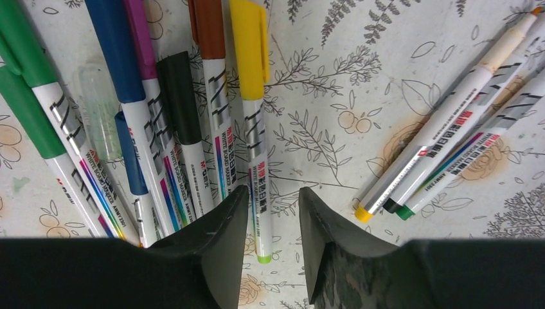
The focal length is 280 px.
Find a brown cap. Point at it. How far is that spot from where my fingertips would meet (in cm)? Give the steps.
Where the fingertips would meet: pixel (273, 191), depth ≈ 14.9 cm
Brown cap: pixel (214, 38), depth ≈ 11.7 cm
Forward = object depth − fingertip depth = 11.7 − 14.9 = -3.2 cm
Right of the fingertips ≈ -2.5 cm
Down from the fingertips ≈ -6.9 cm
Straight-line distance = √(forward² + right² + down²) = √((-3.2)² + (-2.5)² + (-6.9)²) = 8.0 cm
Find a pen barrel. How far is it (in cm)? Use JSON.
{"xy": [214, 65], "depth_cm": 12.1}
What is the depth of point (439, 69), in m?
0.140
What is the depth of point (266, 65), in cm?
12.7
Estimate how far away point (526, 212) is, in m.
0.182
